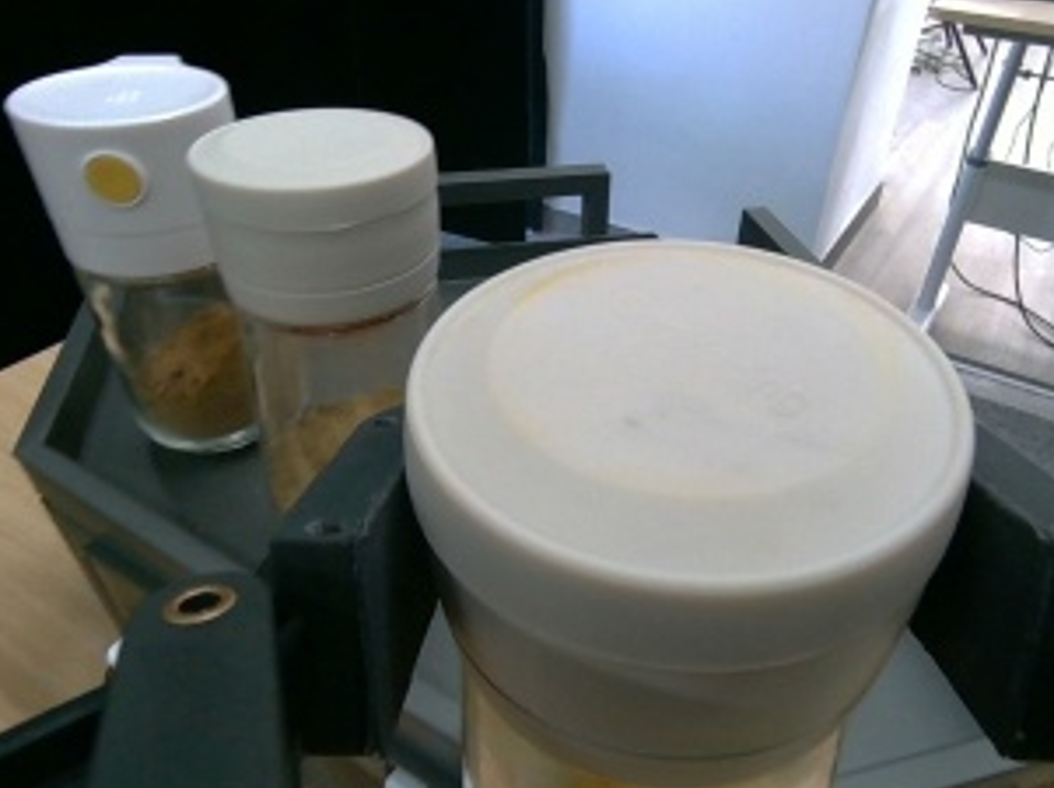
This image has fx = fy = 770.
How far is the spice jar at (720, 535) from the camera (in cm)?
6.8
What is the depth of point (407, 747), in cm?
18.4
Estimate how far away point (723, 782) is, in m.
0.07
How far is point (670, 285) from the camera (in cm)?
8.6
